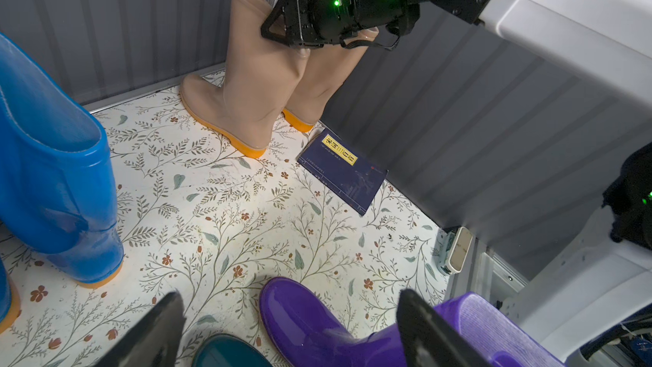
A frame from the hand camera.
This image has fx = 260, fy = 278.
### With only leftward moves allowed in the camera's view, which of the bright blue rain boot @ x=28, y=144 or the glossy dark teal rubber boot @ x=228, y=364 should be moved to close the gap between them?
The glossy dark teal rubber boot.

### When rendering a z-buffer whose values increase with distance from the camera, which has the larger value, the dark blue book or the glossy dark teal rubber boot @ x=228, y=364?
The dark blue book.

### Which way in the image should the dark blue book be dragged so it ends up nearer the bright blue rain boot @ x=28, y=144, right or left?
Left.

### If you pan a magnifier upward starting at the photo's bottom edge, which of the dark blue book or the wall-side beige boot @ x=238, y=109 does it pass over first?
The dark blue book.

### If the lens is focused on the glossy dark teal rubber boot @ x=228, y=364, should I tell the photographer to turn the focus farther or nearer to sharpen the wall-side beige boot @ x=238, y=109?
Farther.

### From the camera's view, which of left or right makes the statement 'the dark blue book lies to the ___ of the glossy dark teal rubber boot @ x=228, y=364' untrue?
Left.

